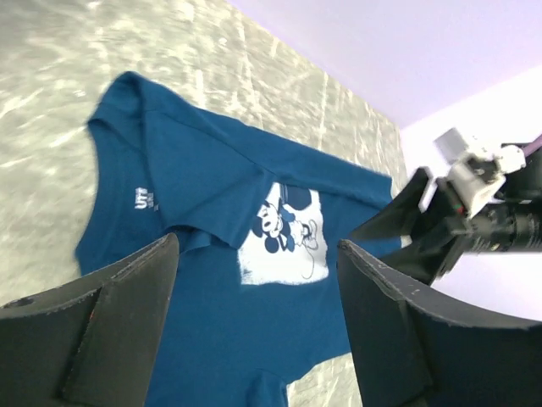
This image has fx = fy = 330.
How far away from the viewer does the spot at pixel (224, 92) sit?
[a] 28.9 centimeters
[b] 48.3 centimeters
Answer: b
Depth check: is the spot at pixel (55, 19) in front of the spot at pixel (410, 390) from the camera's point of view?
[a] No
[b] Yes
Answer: a
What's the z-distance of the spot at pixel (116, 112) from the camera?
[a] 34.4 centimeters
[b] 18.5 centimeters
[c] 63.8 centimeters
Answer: a
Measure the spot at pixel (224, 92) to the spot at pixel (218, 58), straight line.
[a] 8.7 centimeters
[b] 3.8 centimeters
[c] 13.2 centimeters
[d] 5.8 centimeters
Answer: d
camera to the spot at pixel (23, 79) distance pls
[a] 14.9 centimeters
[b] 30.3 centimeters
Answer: b
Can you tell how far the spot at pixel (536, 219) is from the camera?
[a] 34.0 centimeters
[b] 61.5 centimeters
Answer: a
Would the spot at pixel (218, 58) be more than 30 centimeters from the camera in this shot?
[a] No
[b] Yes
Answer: b
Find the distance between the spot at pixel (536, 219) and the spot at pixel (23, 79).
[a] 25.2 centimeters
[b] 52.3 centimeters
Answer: b
